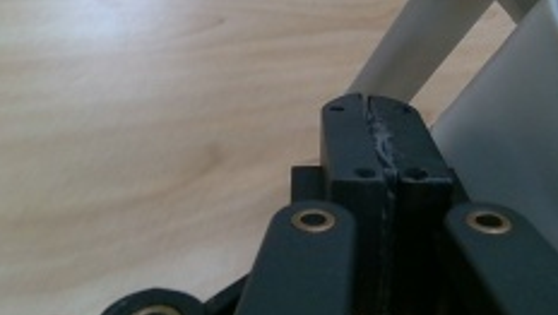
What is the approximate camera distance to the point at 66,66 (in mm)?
169

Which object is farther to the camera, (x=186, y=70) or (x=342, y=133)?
(x=186, y=70)

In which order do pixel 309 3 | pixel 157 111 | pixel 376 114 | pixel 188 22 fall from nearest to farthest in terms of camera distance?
pixel 376 114, pixel 157 111, pixel 188 22, pixel 309 3

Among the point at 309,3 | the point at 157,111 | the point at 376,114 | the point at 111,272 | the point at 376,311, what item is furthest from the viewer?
the point at 309,3

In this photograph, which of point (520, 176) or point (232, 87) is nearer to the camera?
point (520, 176)

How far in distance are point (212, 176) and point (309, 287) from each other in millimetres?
101

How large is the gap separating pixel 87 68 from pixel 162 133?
0.034 m

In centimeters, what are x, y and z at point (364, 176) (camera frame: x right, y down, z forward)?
(1.4, 0.3, 8.6)

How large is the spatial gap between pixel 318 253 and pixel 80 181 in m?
0.098

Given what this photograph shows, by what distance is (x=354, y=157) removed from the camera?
0.293ft

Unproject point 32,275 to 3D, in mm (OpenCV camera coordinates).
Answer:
(-58, 28, 128)

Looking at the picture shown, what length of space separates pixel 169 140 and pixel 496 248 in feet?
0.378

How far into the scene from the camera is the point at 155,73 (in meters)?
0.178

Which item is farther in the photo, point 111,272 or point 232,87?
point 232,87

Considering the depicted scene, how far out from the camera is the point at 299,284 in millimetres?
62

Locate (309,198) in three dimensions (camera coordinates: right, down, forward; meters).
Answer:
(0.006, 0.007, 0.096)

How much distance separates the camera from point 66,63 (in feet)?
0.555

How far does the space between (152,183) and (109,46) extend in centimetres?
5.7

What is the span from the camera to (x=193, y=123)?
169 millimetres

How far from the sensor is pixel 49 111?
0.514 ft

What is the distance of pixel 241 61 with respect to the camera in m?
0.193

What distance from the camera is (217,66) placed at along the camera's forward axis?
189 mm

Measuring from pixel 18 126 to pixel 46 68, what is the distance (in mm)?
24
